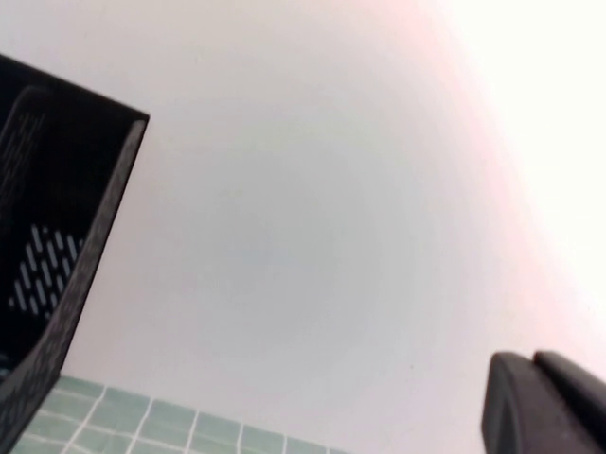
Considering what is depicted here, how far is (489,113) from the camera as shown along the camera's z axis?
1.865 feet

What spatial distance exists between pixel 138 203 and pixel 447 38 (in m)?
0.338

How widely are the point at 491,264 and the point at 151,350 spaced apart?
1.200 ft

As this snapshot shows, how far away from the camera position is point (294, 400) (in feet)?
2.022

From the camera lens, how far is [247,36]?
53.8 centimetres

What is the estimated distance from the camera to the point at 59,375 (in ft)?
1.900

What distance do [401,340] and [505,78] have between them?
0.286 meters

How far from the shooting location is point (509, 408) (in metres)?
0.095

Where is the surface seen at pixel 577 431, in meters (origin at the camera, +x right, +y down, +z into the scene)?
(0.040, 0.028, 0.083)

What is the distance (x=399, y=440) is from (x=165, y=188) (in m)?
0.371

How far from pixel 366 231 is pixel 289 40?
0.201 metres

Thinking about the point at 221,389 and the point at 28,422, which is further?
the point at 221,389

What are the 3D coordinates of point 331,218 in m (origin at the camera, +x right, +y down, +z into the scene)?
(0.036, -0.017, 0.579)

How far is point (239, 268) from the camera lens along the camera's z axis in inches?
22.95

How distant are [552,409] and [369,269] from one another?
19.91 inches

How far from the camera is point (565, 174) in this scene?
58.7 cm

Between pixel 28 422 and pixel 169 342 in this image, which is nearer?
pixel 28 422

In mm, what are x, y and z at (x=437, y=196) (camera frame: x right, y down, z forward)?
(144, -39, 583)

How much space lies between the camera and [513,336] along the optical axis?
0.621 metres

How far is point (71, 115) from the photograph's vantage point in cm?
52.4
